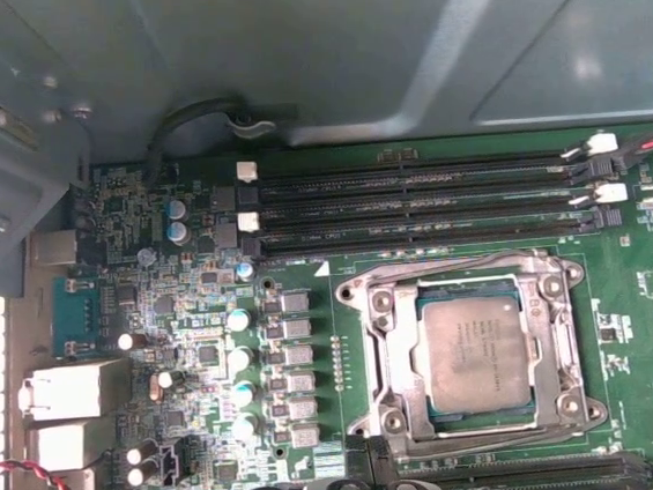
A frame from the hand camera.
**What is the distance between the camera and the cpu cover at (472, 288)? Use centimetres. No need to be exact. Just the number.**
19

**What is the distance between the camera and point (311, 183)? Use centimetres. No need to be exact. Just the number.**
19

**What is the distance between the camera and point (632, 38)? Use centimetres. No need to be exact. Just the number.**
14

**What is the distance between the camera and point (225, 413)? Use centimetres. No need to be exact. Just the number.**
18

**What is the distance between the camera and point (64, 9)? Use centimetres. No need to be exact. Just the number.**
10

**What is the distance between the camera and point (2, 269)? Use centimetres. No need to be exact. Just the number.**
15

